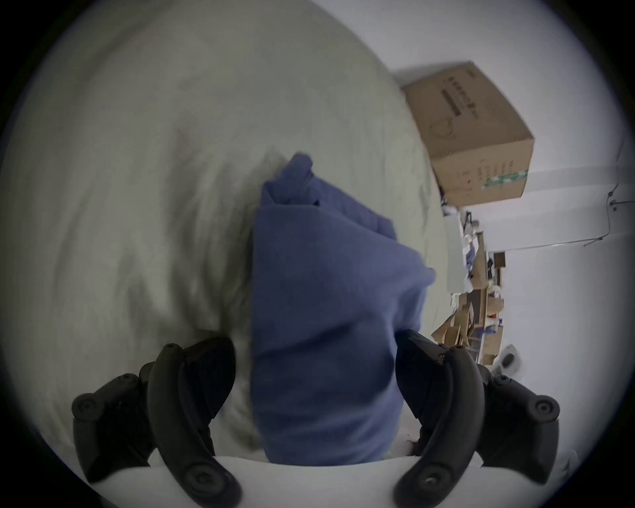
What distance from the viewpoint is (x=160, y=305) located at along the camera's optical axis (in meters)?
0.061

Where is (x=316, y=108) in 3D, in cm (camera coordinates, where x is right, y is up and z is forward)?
(-0.2, 14.9, 15.3)

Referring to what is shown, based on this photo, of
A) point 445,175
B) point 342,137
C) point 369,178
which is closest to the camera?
point 342,137

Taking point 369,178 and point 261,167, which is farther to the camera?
point 369,178

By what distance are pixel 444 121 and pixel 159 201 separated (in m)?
0.961

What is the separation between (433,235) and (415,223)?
0.156m

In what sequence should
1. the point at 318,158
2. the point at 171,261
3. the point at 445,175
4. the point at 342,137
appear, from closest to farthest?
the point at 171,261 → the point at 318,158 → the point at 342,137 → the point at 445,175

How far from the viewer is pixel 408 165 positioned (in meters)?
0.336

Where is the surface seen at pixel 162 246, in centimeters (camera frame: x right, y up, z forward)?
(-6.9, 0.4, 6.5)

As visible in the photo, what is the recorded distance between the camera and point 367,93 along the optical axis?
26.5 cm

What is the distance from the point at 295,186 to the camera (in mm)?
116

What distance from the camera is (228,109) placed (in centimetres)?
9.2

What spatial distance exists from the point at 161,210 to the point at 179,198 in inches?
0.43

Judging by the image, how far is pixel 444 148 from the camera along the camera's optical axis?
55.9 cm

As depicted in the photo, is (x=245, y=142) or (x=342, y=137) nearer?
(x=245, y=142)

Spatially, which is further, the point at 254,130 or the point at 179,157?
the point at 254,130

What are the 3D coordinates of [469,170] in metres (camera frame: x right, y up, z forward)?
(0.649, 0.362, 0.582)

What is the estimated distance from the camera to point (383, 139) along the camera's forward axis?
0.856ft

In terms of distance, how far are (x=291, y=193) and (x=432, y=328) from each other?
44.4 centimetres

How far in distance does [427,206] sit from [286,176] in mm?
411

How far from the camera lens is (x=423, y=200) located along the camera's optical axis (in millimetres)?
381

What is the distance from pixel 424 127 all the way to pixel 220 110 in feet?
2.939

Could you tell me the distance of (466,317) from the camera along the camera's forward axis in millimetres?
1262
